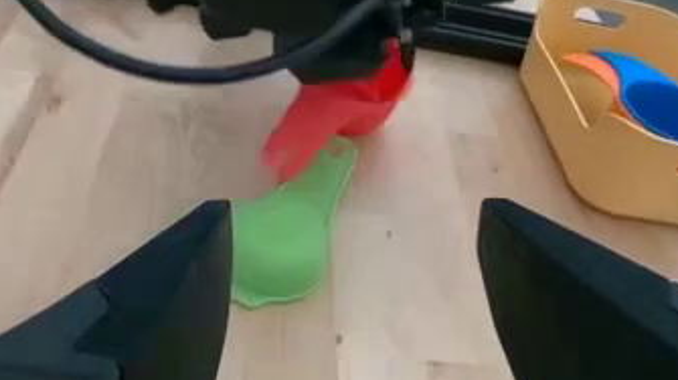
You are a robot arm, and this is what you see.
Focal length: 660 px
Horizontally, relative to the red measuring cup at [332, 114], is the blue cup at [670, 110] left or right in the picture?
[A] left
[B] right
=> B
Quick one: is the gripper right or left of the yellow-orange basket at [591, 158] in the frame?
[A] left
[B] right
=> A
Which side of the green cup at [284, 243] are the jaws on in the picture, left or right?
[A] left
[B] right
=> B
On screen, must the red measuring cup at [332, 114] move down or up to reach the green cup at [284, 243]?
[A] down
[B] up
=> A
Toward the green cup at [284, 243], does the blue cup at [670, 110] need to move up or down in the image?
[A] up
[B] down
=> B
For the yellow-orange basket at [591, 158] to reach the green cup at [284, 243], which vertical direction in the image does it need to move?
[A] up
[B] down
=> B
After the gripper moves 20 cm in its pointing direction, are the fingertips short of the point level with the blue cup at [670, 110]?
[A] No
[B] Yes
=> B
